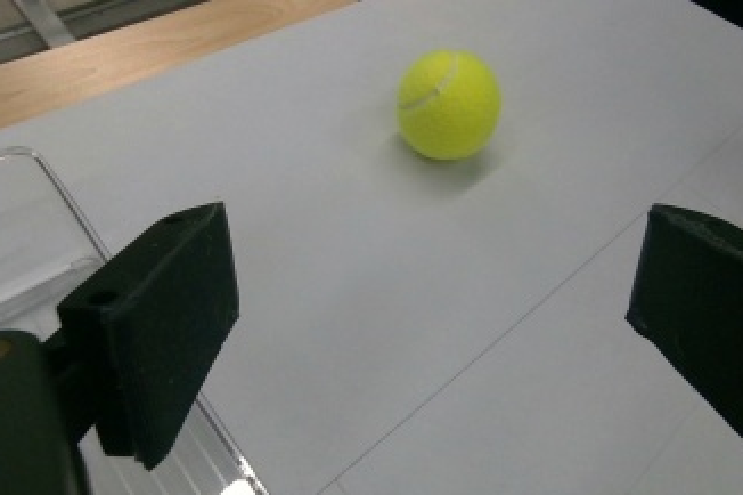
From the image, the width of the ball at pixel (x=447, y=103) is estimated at 6.2 centimetres.
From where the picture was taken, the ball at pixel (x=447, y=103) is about 28.3 centimetres away.
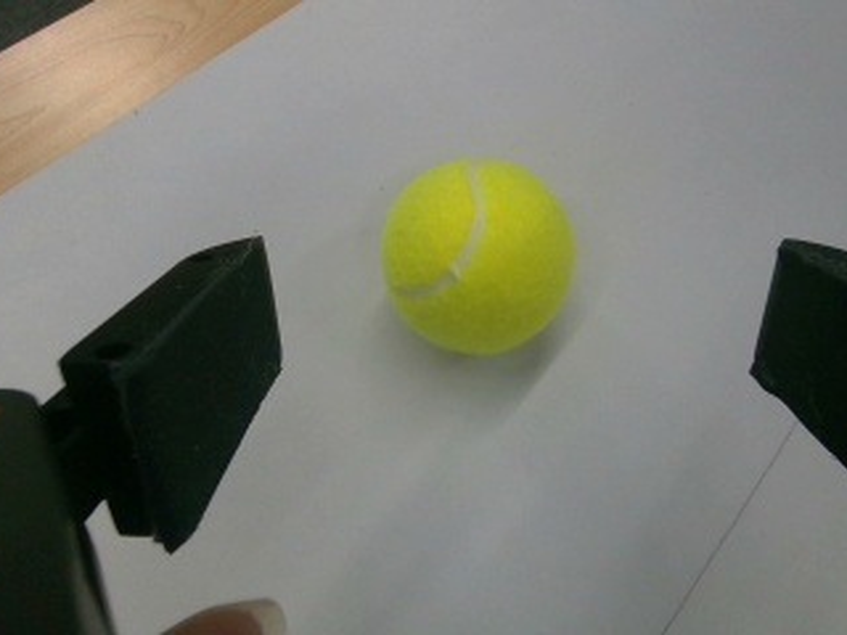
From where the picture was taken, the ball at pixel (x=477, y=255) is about 16.7 centimetres away.
